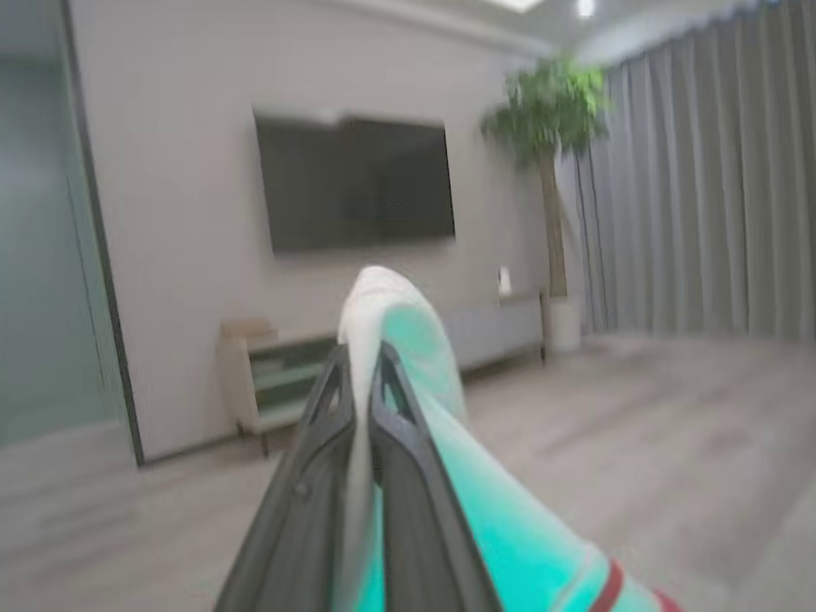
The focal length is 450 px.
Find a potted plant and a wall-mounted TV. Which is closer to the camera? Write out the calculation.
Potted plant: pixel (544, 124), depth ≈ 284.1 cm
Wall-mounted TV: pixel (354, 172), depth ≈ 240.3 cm
Comparison: 240.3 < 284.1
Closer: wall-mounted TV
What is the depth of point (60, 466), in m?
2.207
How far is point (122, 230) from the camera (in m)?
1.875
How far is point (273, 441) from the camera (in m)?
2.096
